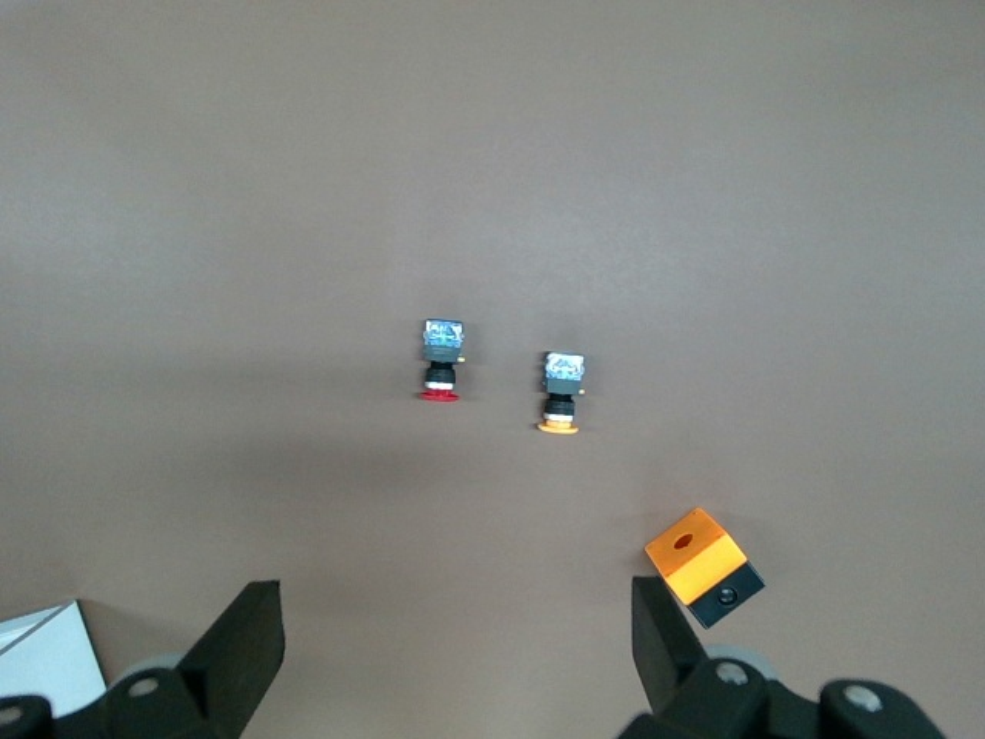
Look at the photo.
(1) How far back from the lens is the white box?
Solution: ~556 mm
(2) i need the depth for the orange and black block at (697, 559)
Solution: ~541 mm
